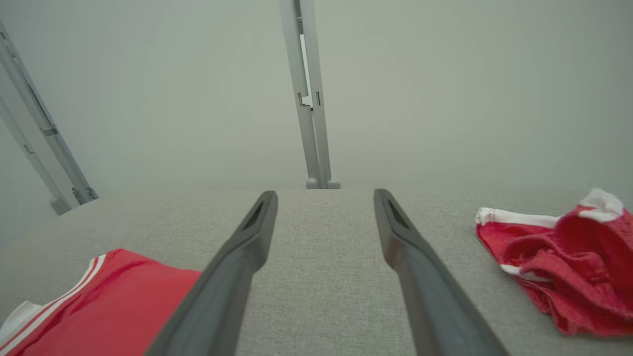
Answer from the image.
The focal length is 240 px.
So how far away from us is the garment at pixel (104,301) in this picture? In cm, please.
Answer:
roughly 22.0 centimetres
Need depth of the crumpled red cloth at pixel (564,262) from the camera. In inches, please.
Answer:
roughly 7.5 inches
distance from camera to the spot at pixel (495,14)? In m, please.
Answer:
roughly 0.491 metres
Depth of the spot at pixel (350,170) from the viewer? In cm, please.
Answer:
roughly 72.8 centimetres
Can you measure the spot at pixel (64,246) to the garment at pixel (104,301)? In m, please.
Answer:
roughly 0.268 metres
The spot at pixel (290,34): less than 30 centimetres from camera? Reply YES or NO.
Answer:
NO
